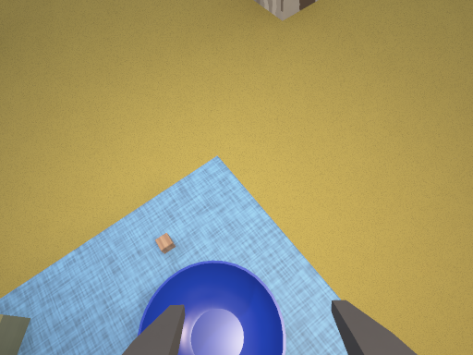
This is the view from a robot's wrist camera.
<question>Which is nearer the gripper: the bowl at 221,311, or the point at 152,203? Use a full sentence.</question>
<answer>Of the bowl at 221,311 and the point at 152,203, the manipulator's fingertips sit nearer to the bowl at 221,311.</answer>
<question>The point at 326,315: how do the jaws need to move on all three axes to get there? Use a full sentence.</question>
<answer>Getting the fingertips onto the point at 326,315 requires moving 10.4 centimetres right, 14.9 centimetres down and 18.8 centimetres forward.</answer>
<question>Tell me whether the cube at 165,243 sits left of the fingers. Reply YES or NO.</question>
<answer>YES.</answer>
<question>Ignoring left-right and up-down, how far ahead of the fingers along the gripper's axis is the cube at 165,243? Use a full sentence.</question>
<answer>The fingertips would draw even with the cube at 165,243 after a forward move of 25.3 centimetres.</answer>
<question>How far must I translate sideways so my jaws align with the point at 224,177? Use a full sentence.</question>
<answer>I need to move sideways to line up with the point at 224,177, and the move is 3.1 centimetres left.</answer>
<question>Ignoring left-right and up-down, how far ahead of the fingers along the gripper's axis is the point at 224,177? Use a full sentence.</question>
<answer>The approach-axis offset between the TCP and the point at 224,177 is 33.7 centimetres.</answer>
